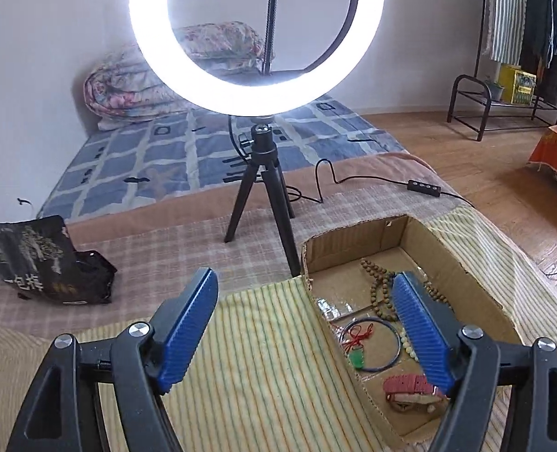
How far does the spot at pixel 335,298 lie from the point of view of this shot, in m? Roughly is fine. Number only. 0.34
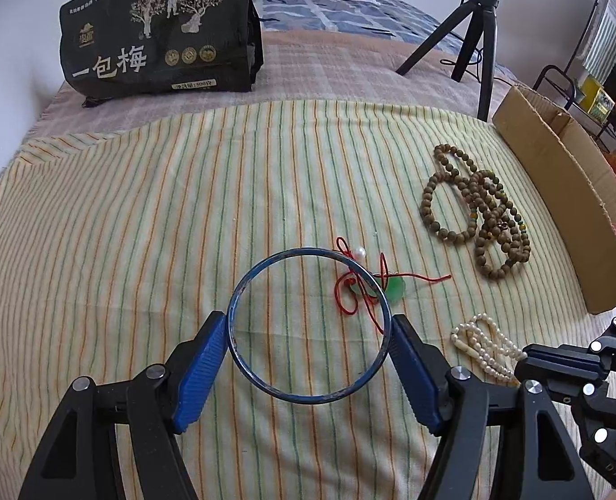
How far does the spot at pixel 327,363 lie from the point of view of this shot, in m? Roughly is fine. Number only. 0.12
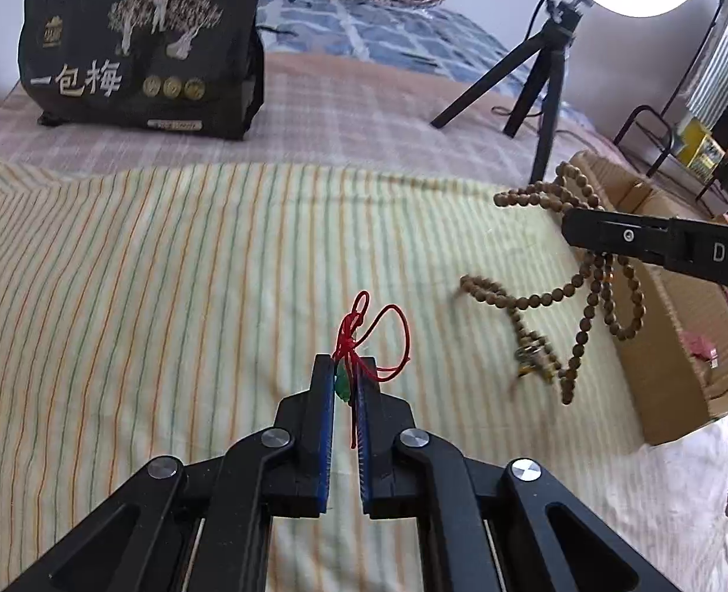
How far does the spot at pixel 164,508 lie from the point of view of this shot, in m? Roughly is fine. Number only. 0.05
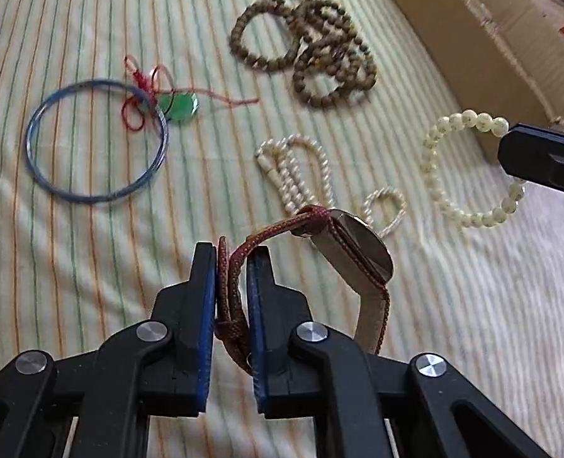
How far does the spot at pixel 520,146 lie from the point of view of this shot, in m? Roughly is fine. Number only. 0.13
